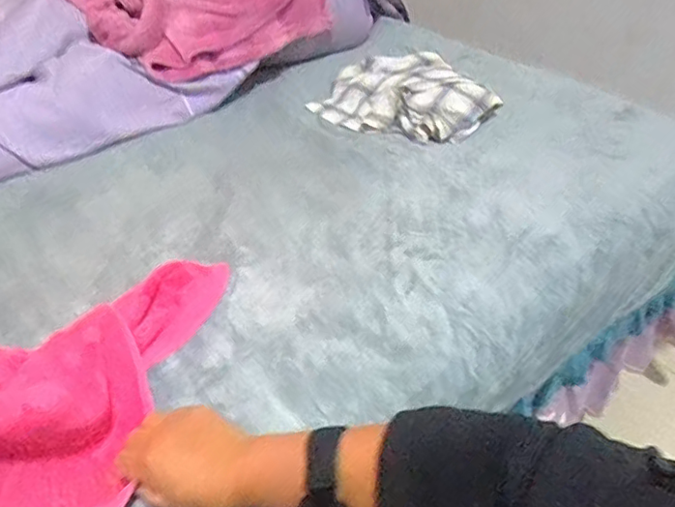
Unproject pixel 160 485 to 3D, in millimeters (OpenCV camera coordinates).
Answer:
(-132, 173, 430)

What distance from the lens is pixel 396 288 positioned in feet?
2.141

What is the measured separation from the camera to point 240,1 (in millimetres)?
1011

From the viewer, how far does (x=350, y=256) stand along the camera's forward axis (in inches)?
27.61

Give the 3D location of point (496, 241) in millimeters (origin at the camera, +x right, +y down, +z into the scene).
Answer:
(193, -15, 699)

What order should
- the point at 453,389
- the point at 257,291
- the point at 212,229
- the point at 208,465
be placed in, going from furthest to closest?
the point at 212,229 > the point at 257,291 > the point at 453,389 > the point at 208,465

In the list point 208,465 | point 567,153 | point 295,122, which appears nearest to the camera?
point 208,465

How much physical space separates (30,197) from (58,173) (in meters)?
0.068

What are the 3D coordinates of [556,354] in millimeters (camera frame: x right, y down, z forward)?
(259, 119, 681)

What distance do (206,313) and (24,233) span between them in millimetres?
316

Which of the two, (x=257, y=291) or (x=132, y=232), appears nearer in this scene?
(x=257, y=291)

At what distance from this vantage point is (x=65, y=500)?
1.445 feet

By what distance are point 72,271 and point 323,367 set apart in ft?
1.184

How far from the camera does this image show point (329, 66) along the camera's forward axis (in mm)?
1096

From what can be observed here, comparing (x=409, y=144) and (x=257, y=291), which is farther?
(x=409, y=144)

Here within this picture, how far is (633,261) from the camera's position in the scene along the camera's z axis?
0.720 meters

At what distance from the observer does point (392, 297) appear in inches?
25.28

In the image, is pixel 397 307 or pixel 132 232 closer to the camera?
pixel 397 307

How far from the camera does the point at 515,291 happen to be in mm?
648

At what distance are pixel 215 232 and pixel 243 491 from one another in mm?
407

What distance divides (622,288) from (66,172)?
81.4cm

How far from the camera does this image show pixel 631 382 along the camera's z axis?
117.6 centimetres

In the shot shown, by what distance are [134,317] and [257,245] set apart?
0.591 ft
